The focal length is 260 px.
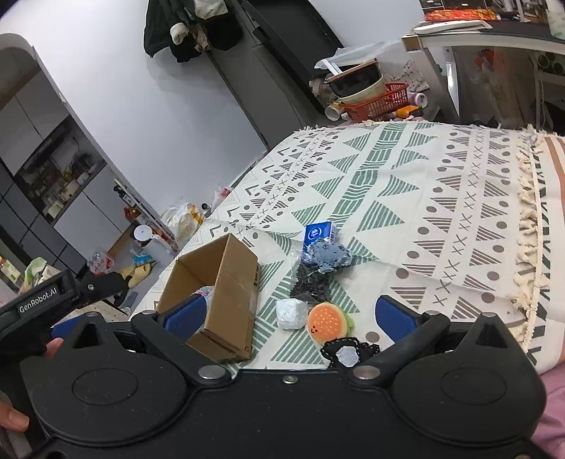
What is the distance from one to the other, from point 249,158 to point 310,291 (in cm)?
162.2

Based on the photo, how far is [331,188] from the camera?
55.2 cm

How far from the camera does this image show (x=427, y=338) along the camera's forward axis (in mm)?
70

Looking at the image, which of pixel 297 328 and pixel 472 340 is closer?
pixel 472 340

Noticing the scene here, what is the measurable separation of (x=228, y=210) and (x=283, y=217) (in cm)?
21.4

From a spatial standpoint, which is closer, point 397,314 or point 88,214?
point 397,314

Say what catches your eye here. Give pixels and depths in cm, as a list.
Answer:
- burger plush [327,321]: 30.8 cm
- cardboard box [226,282]: 37.7 cm

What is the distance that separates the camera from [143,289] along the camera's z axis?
1563 millimetres

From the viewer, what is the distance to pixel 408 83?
2.148 feet

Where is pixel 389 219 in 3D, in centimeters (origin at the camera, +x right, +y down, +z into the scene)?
(15.9, -2.2, 40.1)

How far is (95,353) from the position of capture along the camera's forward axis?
0.170 ft

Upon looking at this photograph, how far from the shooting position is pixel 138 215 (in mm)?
1842

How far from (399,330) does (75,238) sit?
112.27 inches

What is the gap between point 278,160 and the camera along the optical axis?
0.754 meters

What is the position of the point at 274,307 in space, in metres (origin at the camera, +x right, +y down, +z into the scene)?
(-0.024, 0.117, 0.405)

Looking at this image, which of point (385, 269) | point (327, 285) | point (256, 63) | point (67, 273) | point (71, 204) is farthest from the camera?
point (71, 204)

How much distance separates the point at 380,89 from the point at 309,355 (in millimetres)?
667

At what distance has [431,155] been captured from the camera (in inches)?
17.59
